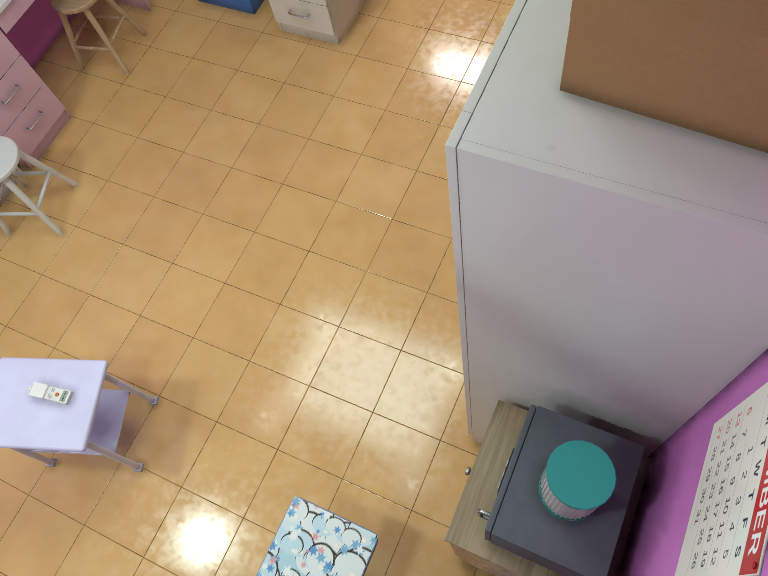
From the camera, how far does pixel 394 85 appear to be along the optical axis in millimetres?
3690

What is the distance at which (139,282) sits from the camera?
11.020 feet

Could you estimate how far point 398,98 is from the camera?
364.7 cm

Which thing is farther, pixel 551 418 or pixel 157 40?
pixel 157 40

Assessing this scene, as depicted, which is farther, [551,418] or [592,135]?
[551,418]

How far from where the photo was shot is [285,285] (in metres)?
3.24

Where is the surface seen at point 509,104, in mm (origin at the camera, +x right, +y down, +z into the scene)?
(195, -285, 1039)

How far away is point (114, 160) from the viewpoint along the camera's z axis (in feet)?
12.22

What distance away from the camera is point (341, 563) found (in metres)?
2.26

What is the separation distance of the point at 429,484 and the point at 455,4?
2.72 m

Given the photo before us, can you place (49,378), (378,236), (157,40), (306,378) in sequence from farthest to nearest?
(157,40)
(378,236)
(306,378)
(49,378)

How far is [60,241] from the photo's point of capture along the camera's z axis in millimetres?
3533

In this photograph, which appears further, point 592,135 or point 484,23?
point 484,23

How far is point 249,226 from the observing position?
3.42 meters

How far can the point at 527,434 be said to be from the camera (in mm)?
1736

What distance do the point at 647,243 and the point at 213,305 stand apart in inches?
100.21

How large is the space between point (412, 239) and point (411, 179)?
351 mm

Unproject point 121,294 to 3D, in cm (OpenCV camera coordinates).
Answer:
(-131.3, 3.3, 334.2)

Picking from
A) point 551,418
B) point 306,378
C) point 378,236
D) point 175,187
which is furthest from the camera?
point 175,187

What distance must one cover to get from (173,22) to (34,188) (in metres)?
1.33

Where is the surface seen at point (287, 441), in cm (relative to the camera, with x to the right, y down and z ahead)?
(-42.0, 66.8, 290.9)

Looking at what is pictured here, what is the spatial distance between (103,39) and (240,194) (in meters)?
1.29

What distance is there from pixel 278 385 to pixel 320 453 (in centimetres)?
37.3
